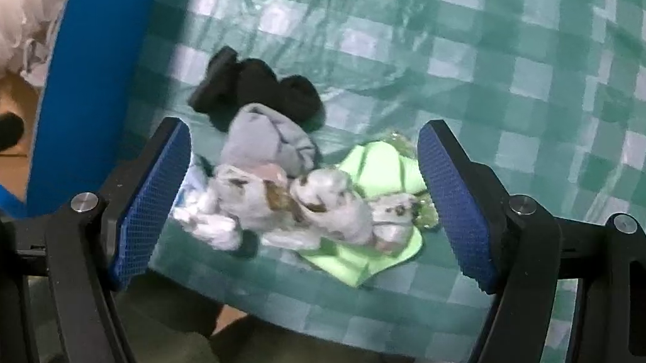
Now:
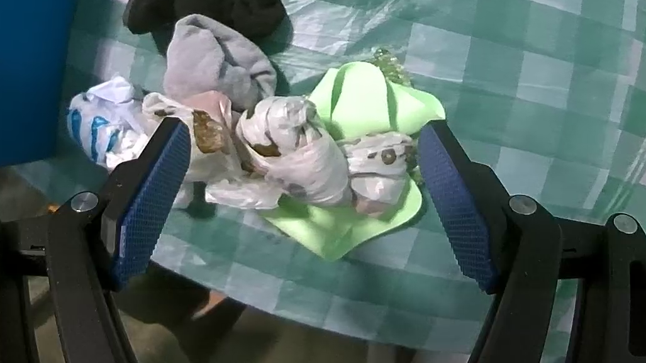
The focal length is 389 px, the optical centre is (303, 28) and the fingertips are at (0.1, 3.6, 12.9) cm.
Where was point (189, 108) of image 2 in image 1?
[258, 178]
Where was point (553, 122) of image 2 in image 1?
[523, 183]
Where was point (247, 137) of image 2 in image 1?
[301, 198]
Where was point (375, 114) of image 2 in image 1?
[390, 179]
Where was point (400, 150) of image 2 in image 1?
[408, 205]
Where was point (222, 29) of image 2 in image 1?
[275, 115]
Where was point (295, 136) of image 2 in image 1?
[338, 197]
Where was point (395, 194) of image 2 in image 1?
[404, 236]
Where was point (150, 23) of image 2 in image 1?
[215, 107]
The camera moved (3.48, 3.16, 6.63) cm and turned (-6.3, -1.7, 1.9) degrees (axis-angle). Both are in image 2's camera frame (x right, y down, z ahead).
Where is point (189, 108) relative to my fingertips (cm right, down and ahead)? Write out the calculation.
Match in image 1: (258, 178)
Lens distortion: small
With the camera's turn undone = (258, 178) rotated by (6.3, 1.7, -1.9) degrees = (275, 131)
Shift in x = 275 - 189 = 86 px
Pixels from centre = 275 - 303 = -28 px
Depth = (focal length * move right - pixels from centre * move ahead) / shift = (389 * 3.48 - (-28) * 6.63) / 86 = (1353.72 - (-185.64)) / 86 = 1539.36 / 86 = 17.9 cm
Right of the camera ≈ -5.5 cm
Down from the camera ≈ 3.9 cm
From the fingertips = (right, down, depth) - fingertips = (-5.5, 3.9, 17.9) - (0.1, 3.6, 12.9) = (-5.6, 0.3, 5.0) cm
Would closing now pinch that exact spot? no
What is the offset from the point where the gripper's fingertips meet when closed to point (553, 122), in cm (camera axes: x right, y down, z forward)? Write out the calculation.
Match in image 1: (523, 183)
Lens distortion: too large to triangulate
Depth ≈ 19.2 cm
Right of the camera ≈ 15.0 cm
Down from the camera ≈ 5.6 cm
From the fingertips = (right, down, depth) - fingertips = (15.0, 5.6, 19.2) - (0.1, 3.6, 12.9) = (14.9, 2.0, 6.3) cm
Would closing now pinch that exact spot? no
